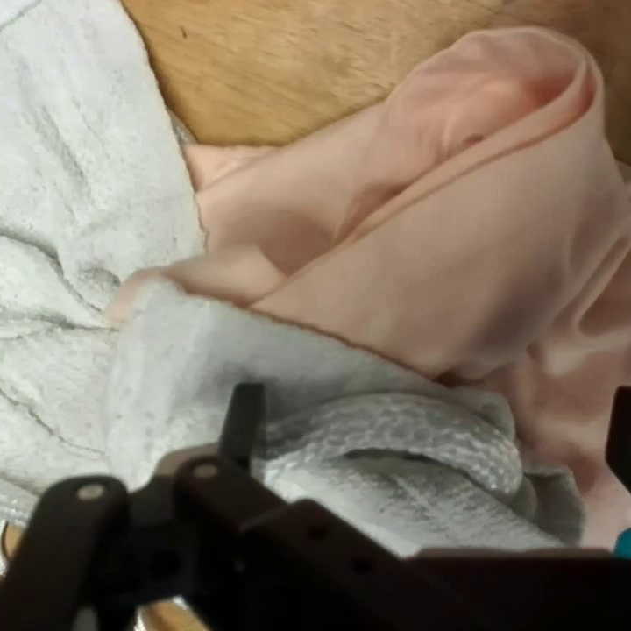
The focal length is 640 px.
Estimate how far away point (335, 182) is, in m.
0.205
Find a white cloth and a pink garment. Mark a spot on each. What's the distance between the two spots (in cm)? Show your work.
White cloth: at (13, 195), depth ≈ 24.2 cm
Pink garment: at (445, 233), depth ≈ 16.1 cm
Offset in the image plane ≈ 14.8 cm
Depth offset = 24.2 - 16.1 = 8.1 cm
Total distance = √(offset in the image plane² + depth offset²) = √(14.8² + 8.1²) = 16.9 cm
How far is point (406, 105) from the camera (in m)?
0.185
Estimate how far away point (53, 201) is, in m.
0.237
